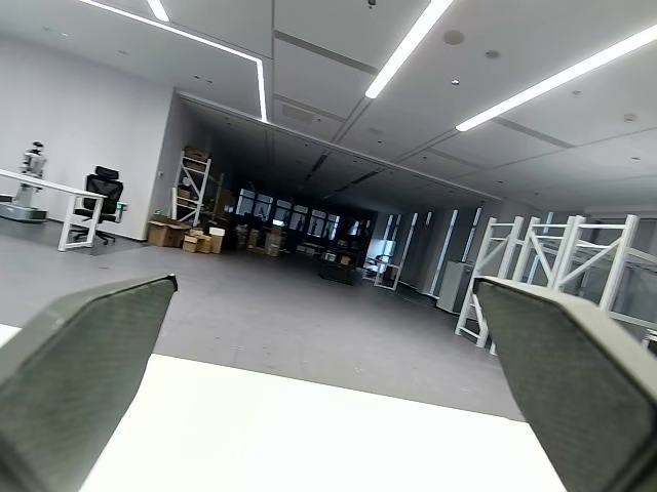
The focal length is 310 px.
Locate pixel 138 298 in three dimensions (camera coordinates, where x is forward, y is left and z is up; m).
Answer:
(0.076, 0.046, -0.008)

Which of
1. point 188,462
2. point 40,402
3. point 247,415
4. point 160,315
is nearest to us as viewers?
point 40,402

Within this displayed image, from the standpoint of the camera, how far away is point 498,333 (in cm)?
8.3

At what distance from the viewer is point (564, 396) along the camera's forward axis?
61 mm

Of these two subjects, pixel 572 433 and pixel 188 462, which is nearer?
pixel 572 433

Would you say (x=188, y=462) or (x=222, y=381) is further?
(x=222, y=381)

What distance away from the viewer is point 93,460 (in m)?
0.062

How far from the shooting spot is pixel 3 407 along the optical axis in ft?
0.136

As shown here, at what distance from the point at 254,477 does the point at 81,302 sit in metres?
0.296

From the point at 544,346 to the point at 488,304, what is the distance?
0.023 meters

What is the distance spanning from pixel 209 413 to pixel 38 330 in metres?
0.353

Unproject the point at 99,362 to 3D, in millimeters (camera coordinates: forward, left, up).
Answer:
(61, 45, -19)

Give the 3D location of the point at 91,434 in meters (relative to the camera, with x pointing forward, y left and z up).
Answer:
(0.060, 0.046, -0.033)

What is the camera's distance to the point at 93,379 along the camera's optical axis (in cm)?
5.9

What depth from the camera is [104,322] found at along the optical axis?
6.3 centimetres

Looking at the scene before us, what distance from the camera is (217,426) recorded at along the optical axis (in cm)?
33.7

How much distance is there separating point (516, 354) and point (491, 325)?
1.2cm

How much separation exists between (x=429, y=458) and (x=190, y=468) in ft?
0.891

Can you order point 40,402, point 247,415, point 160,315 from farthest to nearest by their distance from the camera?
point 247,415, point 160,315, point 40,402

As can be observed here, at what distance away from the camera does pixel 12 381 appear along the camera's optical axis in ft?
0.139

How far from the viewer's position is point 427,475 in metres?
0.348

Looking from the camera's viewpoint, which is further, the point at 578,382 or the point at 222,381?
the point at 222,381
